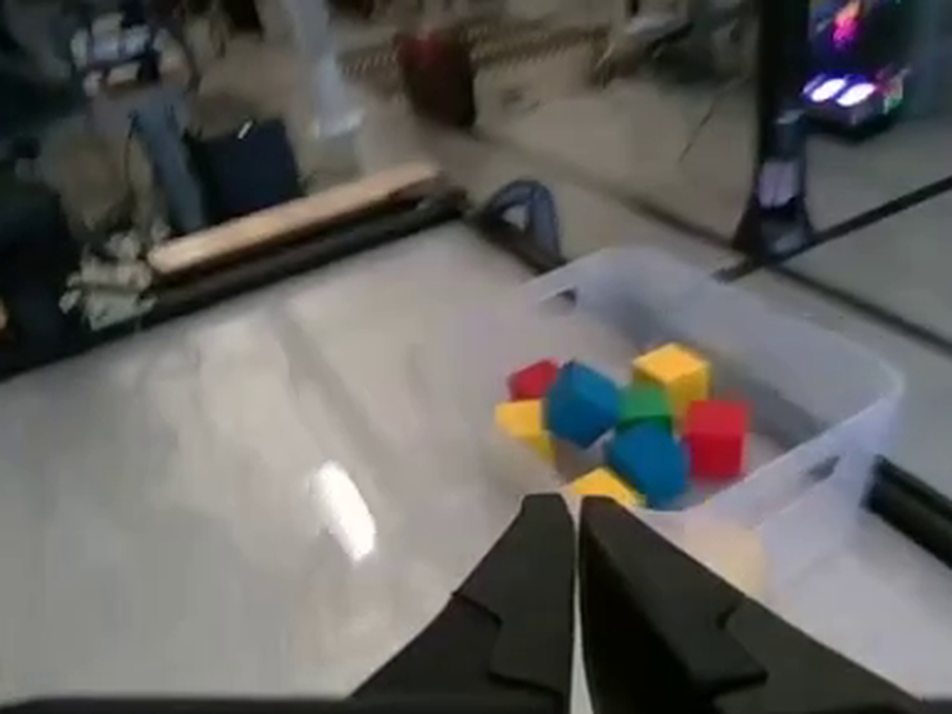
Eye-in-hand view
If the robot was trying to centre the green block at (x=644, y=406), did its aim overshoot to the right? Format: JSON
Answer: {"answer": "no"}
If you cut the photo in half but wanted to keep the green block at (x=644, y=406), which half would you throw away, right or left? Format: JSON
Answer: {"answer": "left"}
